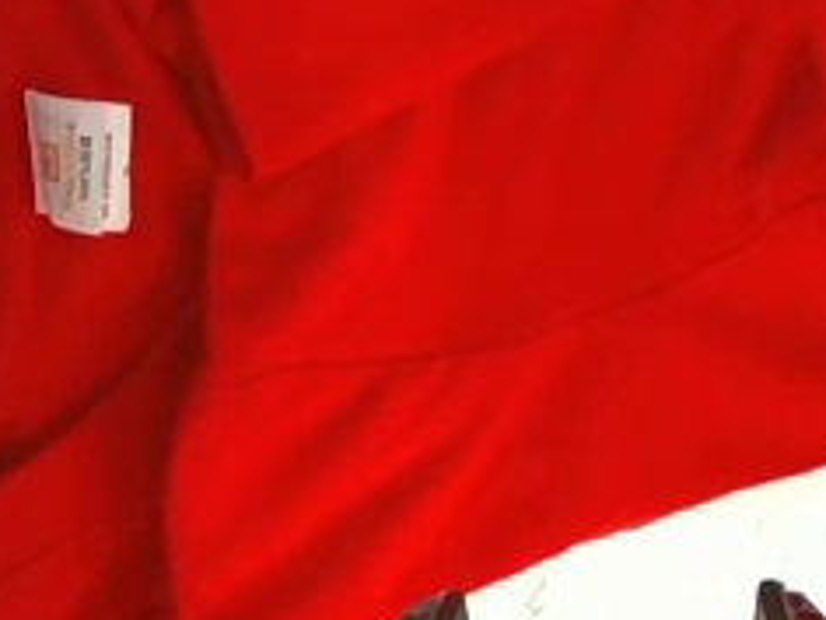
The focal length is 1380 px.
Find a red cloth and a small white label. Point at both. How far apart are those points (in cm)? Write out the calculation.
Red cloth: at (705, 47), depth ≈ 37.0 cm
Small white label: at (82, 138), depth ≈ 26.8 cm
Offset in the image plane ≈ 13.7 cm
Depth offset = 37.0 - 26.8 = 10.2 cm
Total distance = √(offset in the image plane² + depth offset²) = √(13.7² + 10.2²) = 17.1 cm
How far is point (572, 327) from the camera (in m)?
0.358
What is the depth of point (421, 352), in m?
0.333
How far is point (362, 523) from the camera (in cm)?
33.1
